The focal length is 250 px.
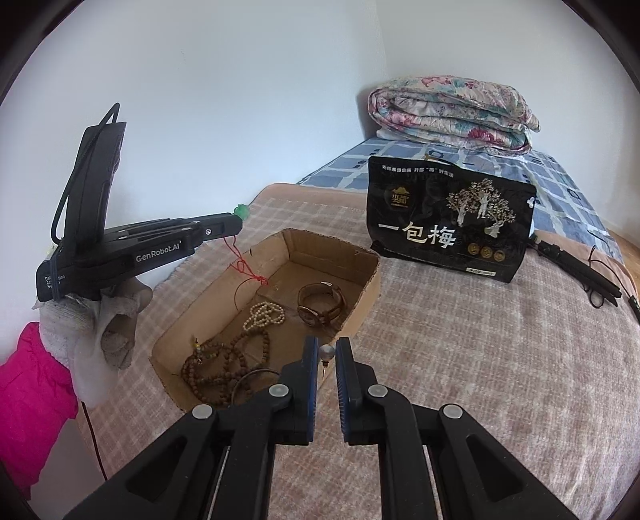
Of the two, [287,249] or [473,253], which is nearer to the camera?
[473,253]

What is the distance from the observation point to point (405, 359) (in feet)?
0.810

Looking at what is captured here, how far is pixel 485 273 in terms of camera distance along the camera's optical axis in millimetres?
296

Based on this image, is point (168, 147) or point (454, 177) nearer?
point (454, 177)

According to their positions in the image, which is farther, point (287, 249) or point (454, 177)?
point (287, 249)

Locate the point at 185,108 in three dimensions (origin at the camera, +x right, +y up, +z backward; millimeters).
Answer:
(-271, 337, -345)

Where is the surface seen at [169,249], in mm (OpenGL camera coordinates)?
(-97, 19, -135)

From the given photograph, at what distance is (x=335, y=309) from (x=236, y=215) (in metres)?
0.151

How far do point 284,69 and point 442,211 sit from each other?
603 millimetres

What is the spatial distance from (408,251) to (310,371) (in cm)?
29.7

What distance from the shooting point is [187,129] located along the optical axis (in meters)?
0.371

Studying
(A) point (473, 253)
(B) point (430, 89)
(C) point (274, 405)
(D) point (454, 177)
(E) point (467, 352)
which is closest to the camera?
(C) point (274, 405)

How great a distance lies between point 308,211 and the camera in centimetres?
50.9

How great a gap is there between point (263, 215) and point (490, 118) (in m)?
0.933

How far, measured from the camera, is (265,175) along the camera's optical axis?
0.601m

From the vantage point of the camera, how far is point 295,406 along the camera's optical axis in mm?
71

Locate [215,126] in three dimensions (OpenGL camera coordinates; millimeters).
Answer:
(-232, 330, -422)

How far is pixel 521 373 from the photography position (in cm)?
19.4

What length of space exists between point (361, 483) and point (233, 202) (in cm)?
58.2

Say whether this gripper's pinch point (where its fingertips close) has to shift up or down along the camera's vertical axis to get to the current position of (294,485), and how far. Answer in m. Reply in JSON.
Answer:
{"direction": "down", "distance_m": 0.156}

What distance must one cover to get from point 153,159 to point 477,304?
22.80 inches

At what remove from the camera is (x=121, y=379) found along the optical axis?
0.271 metres

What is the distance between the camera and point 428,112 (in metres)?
0.772

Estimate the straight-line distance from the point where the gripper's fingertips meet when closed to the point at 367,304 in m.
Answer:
0.157

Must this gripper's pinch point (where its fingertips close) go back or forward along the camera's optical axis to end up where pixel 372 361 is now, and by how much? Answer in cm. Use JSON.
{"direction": "forward", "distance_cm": 12.4}

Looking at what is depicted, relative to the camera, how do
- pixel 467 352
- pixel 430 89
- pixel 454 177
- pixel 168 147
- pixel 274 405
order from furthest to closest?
pixel 430 89 → pixel 168 147 → pixel 454 177 → pixel 467 352 → pixel 274 405

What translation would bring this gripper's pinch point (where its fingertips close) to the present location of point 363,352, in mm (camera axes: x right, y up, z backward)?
(45, -46, -134)
